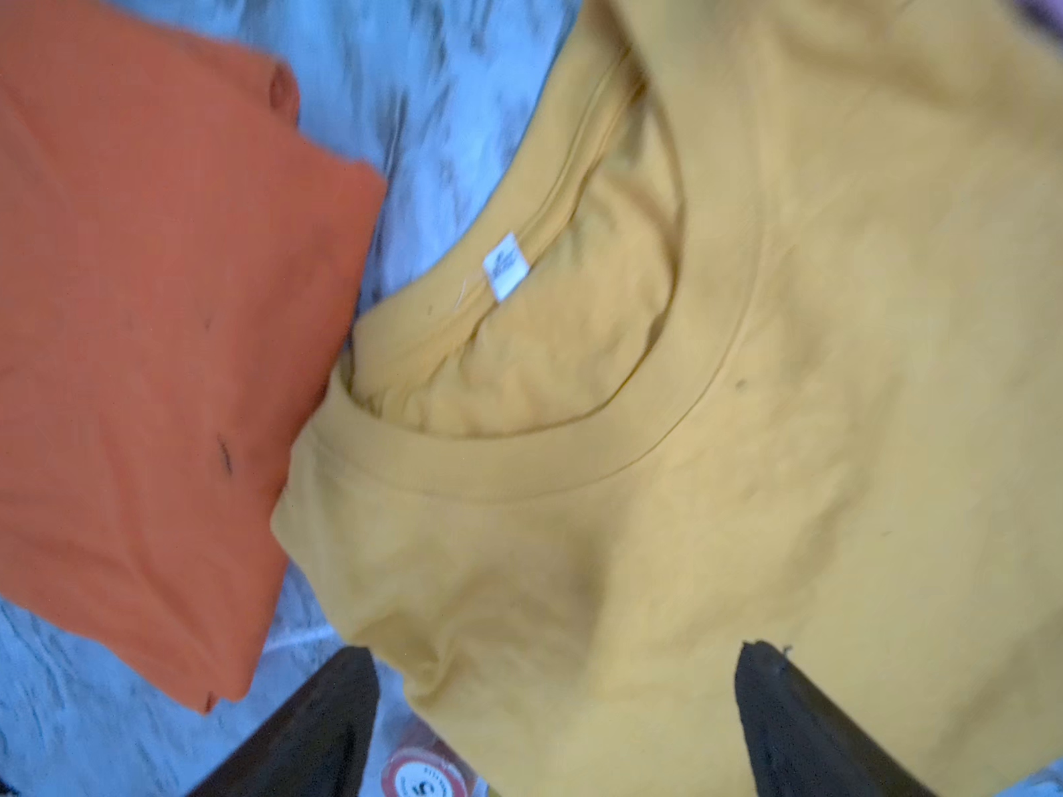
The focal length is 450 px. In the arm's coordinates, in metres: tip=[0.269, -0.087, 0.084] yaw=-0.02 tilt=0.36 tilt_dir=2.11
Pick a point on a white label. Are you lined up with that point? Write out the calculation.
White label: pixel (507, 267)
Spot straight below the gripper: (590, 548)
Offset right in the image: about -0.031 m
Offset up in the image: about 0.083 m
Image right, in the arm's axes = (cos(yaw), sin(yaw)) = (cos(-0.02), sin(-0.02)) = (1.000, -0.020)
Image up, in the arm's axes = (-sin(yaw), cos(yaw)) = (0.020, 1.000)
Move = offset right * image right + offset up * image up = -0.031 * (1.000, -0.020) + 0.083 * (0.020, 1.000) = (-0.029, 0.084) m
Goal = tip + move = (0.269, -0.087) + (-0.029, 0.084) = (0.240, -0.003) m
Length of the move = sqrt((-0.029)^2 + 0.084^2) = 0.089 m
Lined up (within 0.02 m)? 0.089 >= 0.02, so no
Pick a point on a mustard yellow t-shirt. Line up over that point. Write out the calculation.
Mustard yellow t-shirt: pixel (821, 408)
Spot straight below the gripper: (590, 548)
Offset right in the image: about 0.064 m
Offset up in the image: about 0.044 m
Image right, in the arm's axes = (cos(yaw), sin(yaw)) = (cos(-0.02), sin(-0.02)) = (1.000, -0.020)
Image up, in the arm's axes = (-sin(yaw), cos(yaw)) = (0.020, 1.000)
Move = offset right * image right + offset up * image up = 0.064 * (1.000, -0.020) + 0.044 * (0.020, 1.000) = (0.065, 0.043) m
Goal = tip + move = (0.269, -0.087) + (0.065, 0.043) = (0.334, -0.044) m
Length of the move = sqrt(0.065^2 + 0.043^2) = 0.078 m
Already lined up (within 0.02 m)? 0.078 >= 0.02, so no
